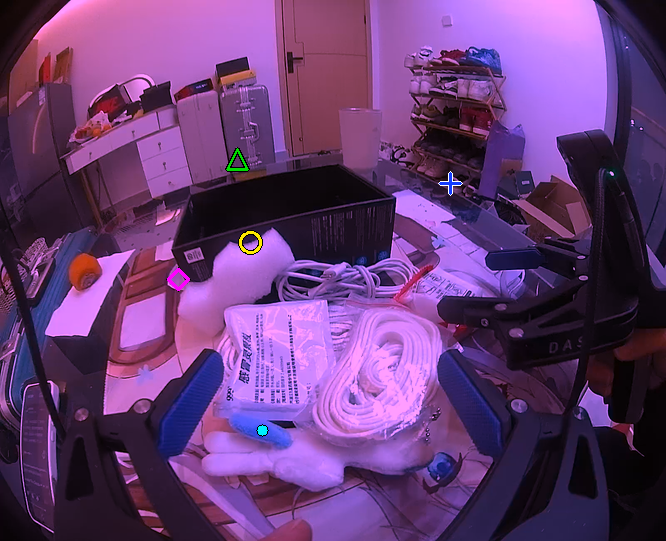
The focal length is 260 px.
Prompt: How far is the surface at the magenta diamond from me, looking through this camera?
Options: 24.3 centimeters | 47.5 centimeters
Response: 24.3 centimeters

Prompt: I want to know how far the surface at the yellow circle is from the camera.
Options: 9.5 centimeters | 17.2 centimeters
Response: 17.2 centimeters

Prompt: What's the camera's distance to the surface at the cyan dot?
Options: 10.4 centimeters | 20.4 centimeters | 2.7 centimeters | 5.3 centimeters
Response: 10.4 centimeters

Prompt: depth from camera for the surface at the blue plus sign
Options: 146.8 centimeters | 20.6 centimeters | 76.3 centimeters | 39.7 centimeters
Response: 146.8 centimeters

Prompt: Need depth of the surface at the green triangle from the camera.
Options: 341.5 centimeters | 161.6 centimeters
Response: 161.6 centimeters

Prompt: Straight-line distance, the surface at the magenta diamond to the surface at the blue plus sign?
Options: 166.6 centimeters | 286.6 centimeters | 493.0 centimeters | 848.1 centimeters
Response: 166.6 centimeters

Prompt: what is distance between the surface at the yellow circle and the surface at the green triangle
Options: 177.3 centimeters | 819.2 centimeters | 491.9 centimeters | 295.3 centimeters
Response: 177.3 centimeters

